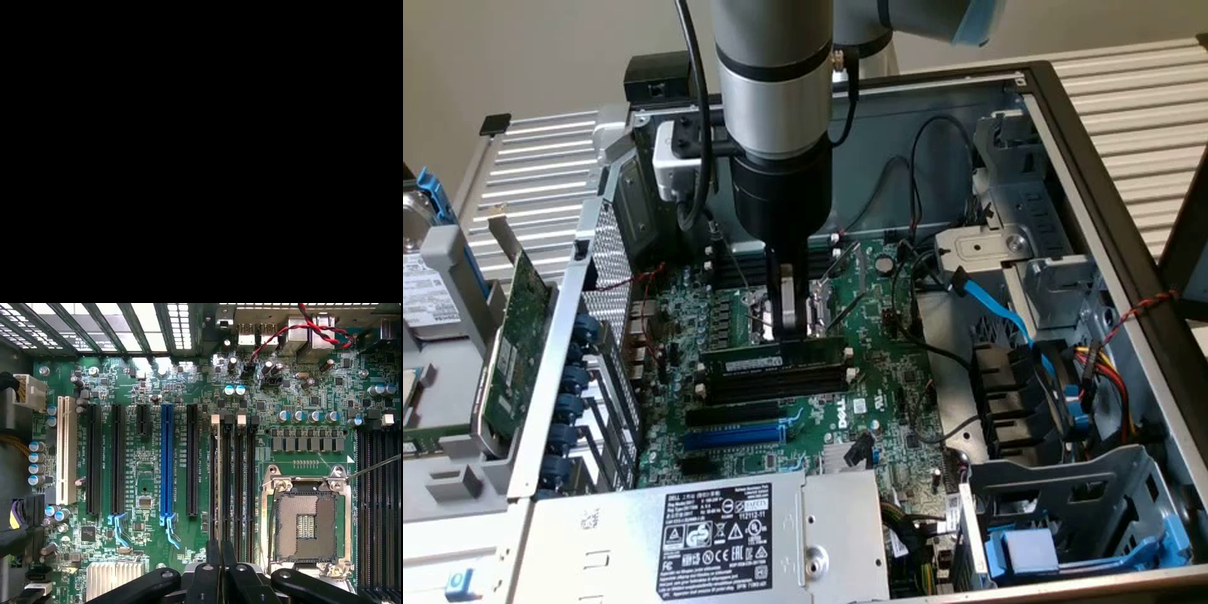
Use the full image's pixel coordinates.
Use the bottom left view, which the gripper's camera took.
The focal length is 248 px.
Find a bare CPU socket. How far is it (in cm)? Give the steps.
Location: (306, 522)
Edges: (305, 561), (306, 492)
Size in pixels = √((306 - 305)² + (561 - 492)²) = 69 px
Real size ≈ 5.7 cm
Depth = focal length · real size / size in pixels = 248 · 5.7 / 69 = 20.5 cm
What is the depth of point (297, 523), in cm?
20.5
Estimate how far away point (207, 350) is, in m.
0.209
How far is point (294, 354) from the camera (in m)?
0.206
